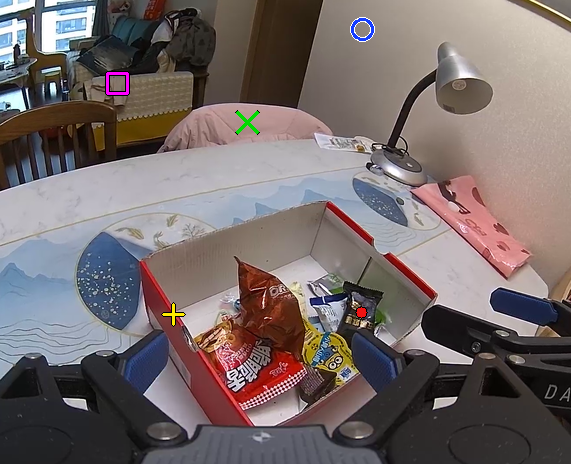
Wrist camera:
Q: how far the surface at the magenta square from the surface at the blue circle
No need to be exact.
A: Roughly 1.37 meters.
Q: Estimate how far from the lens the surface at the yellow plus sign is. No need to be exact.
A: Roughly 0.27 meters.
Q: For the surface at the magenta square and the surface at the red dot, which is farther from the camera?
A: The surface at the magenta square.
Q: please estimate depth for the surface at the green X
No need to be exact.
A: Roughly 0.94 meters.
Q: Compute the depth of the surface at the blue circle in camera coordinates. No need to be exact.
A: Roughly 1.03 meters.
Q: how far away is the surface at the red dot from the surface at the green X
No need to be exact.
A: Roughly 0.73 meters.
